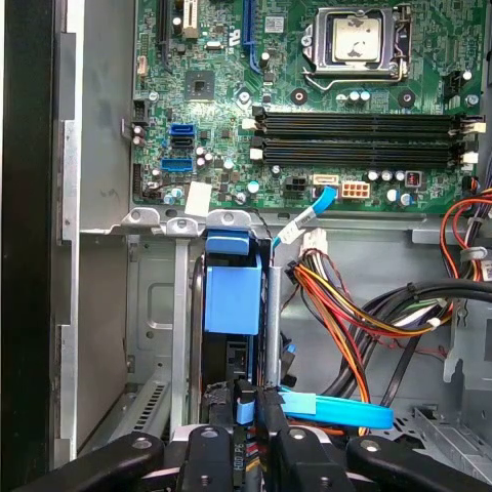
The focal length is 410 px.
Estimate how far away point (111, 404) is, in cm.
27.1
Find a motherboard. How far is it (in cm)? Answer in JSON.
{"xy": [269, 101], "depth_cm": 29.6}
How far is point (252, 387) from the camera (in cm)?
16.4
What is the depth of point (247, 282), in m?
0.159
